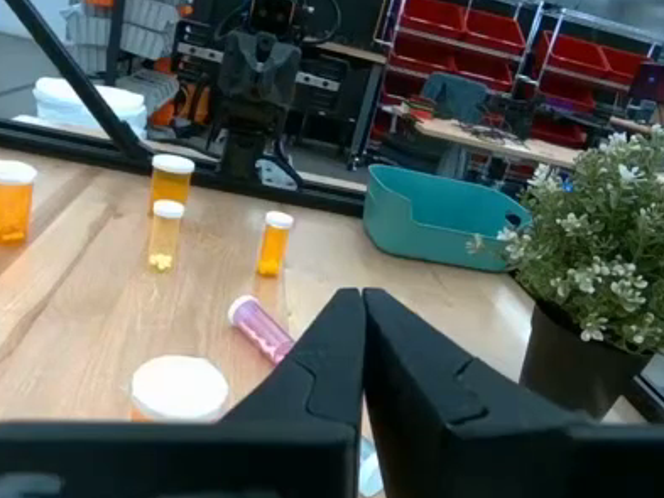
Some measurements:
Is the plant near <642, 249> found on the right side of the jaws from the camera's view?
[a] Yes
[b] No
a
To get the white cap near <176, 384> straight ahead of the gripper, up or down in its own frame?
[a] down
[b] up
a
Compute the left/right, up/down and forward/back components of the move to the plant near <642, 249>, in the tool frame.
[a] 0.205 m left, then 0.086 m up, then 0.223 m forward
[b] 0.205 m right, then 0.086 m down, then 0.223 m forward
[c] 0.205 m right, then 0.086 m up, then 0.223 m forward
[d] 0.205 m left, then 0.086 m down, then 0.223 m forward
b
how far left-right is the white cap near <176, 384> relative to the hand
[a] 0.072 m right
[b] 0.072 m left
b
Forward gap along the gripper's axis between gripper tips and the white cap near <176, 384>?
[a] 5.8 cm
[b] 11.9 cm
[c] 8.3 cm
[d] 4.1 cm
b
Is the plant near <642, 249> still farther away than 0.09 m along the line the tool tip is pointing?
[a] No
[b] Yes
b
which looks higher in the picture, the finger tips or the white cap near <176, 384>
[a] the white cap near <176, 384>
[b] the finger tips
b
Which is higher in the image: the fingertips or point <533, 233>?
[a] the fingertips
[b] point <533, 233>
b
